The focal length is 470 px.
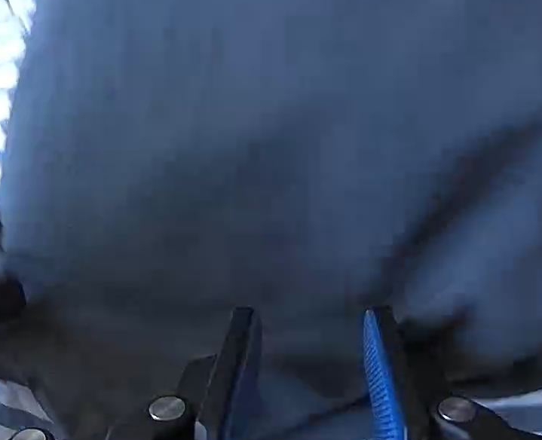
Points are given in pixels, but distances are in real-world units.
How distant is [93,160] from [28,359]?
0.084 m

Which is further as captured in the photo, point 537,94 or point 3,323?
point 3,323

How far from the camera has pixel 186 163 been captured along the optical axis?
6.03 inches

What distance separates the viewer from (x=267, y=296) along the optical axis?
0.476 ft

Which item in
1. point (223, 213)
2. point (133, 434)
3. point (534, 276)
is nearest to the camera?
point (133, 434)

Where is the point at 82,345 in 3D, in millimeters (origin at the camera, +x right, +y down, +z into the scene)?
(-71, 47, 160)

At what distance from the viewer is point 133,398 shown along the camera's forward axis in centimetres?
14.9

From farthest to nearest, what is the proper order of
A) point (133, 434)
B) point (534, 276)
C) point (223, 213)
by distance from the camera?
point (223, 213)
point (534, 276)
point (133, 434)

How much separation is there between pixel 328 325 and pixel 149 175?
7.8cm

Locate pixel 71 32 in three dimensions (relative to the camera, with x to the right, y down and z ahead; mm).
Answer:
(-88, -79, 177)

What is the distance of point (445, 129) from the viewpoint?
130mm

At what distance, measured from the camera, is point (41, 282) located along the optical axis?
0.558 feet

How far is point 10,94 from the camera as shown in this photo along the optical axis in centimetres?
22.4

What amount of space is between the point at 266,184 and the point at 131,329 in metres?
0.070

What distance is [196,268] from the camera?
0.152 m

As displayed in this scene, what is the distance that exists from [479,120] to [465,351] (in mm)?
69

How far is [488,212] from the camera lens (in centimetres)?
12.5

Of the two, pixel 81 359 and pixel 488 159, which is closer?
pixel 488 159

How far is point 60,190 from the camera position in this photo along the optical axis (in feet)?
0.553

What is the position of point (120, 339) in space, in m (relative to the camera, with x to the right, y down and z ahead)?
(-0.054, 0.043, 0.157)

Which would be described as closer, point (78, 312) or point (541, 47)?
point (541, 47)

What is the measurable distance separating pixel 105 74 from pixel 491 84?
0.455 feet

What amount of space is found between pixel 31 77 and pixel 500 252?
0.647 feet
